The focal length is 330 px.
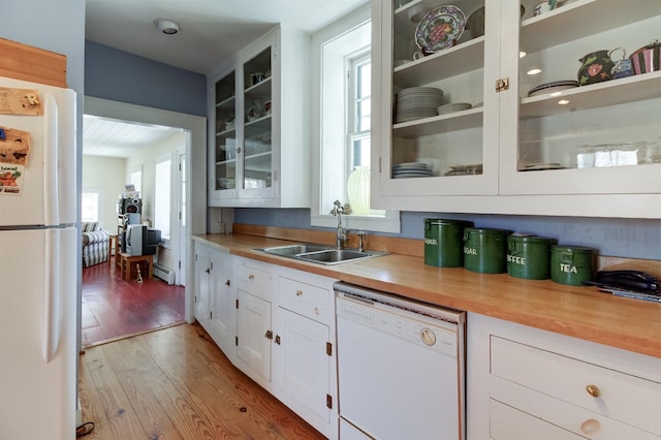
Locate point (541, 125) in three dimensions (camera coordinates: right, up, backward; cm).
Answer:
(81, 36, -126)

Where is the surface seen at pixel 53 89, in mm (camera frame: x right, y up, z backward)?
(-1029, 485, -1221)

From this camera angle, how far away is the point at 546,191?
1.15m

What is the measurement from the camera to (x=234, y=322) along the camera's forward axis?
2258mm

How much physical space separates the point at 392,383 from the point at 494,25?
56.4 inches

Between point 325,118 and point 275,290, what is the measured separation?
1.27 metres

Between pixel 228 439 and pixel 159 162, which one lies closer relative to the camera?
pixel 228 439

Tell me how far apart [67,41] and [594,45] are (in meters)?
2.46

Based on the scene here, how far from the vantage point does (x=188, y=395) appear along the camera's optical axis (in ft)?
6.68

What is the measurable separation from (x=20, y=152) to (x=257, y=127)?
1647 mm

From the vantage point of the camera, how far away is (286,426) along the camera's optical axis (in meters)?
1.76

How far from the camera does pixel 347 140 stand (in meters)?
2.41

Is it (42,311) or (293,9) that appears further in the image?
(293,9)

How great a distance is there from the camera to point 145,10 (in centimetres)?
218

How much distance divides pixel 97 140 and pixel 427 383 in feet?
22.4

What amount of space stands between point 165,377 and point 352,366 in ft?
5.06

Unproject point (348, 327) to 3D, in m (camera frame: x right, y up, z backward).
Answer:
(0.08, -0.47, -1.42)

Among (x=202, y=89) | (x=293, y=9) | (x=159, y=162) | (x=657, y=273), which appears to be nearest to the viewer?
(x=657, y=273)

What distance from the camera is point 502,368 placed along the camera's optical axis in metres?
0.99

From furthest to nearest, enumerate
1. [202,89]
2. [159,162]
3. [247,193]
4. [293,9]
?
[159,162]
[202,89]
[247,193]
[293,9]

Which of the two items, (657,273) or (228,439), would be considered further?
(228,439)

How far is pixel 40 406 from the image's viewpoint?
1.19 meters

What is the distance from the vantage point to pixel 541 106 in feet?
4.04
